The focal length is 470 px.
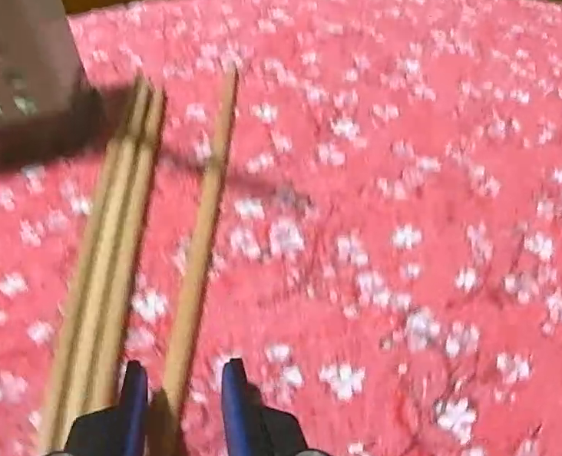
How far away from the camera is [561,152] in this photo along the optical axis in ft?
0.662

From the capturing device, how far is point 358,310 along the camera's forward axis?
5.80 inches

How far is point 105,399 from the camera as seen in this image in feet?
0.413

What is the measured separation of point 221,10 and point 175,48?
59 millimetres

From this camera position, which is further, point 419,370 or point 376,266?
point 376,266

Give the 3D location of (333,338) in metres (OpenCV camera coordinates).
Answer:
(0.017, 0.033, 0.141)

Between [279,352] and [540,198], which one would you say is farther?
[540,198]

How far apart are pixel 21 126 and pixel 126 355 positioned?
0.411 ft

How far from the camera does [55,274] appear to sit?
6.21 inches

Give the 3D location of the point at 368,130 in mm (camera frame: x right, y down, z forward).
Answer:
(41, -44, 209)

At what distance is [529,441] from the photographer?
11.6 cm

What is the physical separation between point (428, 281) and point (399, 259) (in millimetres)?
13

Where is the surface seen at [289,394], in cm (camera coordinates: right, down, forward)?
(0.4, 4.7, 13.0)

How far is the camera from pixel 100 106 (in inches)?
9.04

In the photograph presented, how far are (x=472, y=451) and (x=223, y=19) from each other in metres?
0.282

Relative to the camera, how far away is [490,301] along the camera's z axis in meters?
0.148

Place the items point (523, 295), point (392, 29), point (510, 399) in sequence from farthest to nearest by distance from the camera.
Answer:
point (392, 29) → point (523, 295) → point (510, 399)

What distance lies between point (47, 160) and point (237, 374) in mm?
150

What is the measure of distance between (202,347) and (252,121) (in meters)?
0.114

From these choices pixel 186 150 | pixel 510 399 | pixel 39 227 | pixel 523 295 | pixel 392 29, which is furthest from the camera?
pixel 392 29

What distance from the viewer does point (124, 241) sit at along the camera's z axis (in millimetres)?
165

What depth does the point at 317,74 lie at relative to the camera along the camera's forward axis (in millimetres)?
241

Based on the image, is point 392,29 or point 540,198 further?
point 392,29
